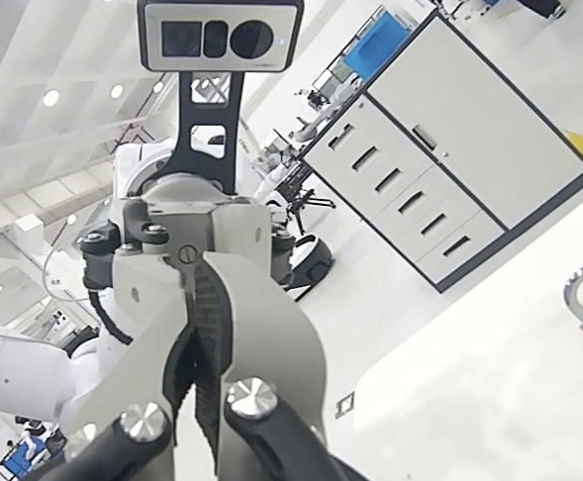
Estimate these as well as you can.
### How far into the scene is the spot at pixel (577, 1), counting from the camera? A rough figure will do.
442 cm.

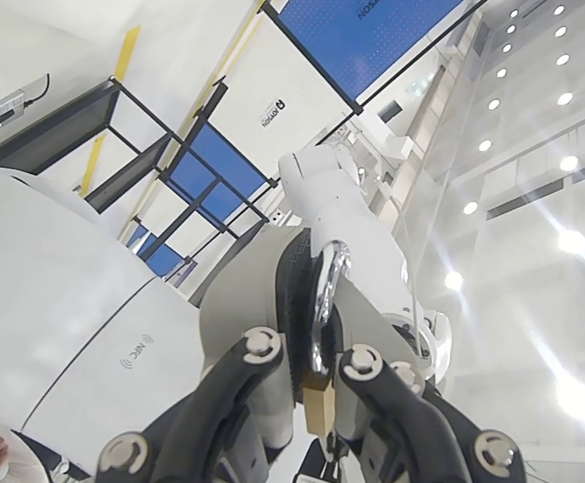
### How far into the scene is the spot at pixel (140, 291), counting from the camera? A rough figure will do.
44 cm.

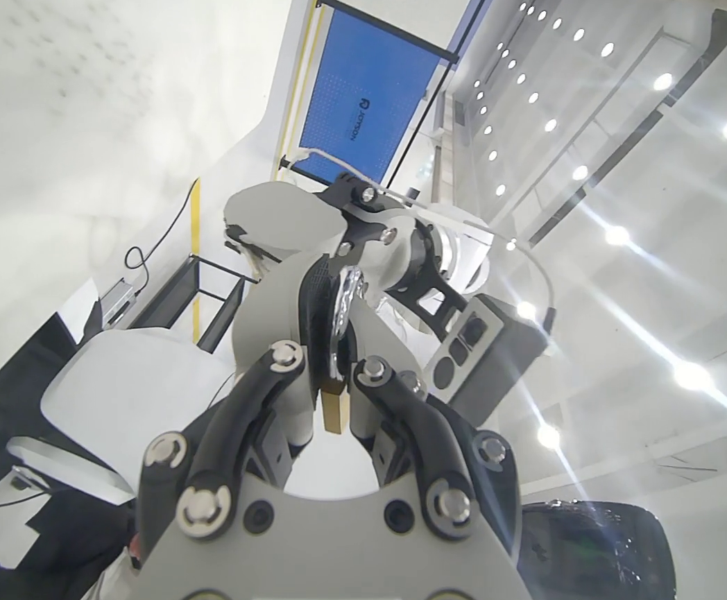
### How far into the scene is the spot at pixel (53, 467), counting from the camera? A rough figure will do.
39 cm.

